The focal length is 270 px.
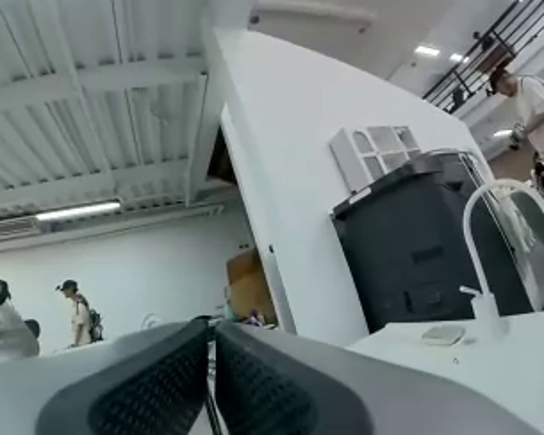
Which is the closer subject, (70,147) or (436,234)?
(436,234)

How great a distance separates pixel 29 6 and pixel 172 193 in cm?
336.5

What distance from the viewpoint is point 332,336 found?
1086 mm

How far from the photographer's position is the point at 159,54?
169.6cm

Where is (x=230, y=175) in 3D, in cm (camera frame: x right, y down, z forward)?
(-54.3, -56.4, 356.8)

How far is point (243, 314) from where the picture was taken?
2152 millimetres

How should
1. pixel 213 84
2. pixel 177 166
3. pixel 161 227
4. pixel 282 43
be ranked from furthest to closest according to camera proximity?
pixel 161 227, pixel 177 166, pixel 282 43, pixel 213 84

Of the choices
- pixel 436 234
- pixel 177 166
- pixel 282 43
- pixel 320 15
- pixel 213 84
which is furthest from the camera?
pixel 320 15

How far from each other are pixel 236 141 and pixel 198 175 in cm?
135.7

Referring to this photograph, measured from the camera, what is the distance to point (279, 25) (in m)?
4.92

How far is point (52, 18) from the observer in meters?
1.05

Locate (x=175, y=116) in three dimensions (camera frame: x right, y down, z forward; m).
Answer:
(-0.952, -1.024, 2.486)

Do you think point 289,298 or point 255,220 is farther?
point 255,220

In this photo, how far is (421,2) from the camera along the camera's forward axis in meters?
4.65

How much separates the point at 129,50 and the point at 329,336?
214.4 centimetres

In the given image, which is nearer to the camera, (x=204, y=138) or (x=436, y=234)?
(x=436, y=234)

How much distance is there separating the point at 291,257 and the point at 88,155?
2.68 metres

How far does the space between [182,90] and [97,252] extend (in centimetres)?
318.8

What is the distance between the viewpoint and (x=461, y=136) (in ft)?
11.72

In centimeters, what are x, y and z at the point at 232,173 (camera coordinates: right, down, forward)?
(-51.3, -58.2, 353.3)

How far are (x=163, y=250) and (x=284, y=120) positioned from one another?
3627 mm

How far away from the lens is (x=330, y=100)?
2.69 meters

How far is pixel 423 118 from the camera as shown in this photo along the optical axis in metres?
3.25
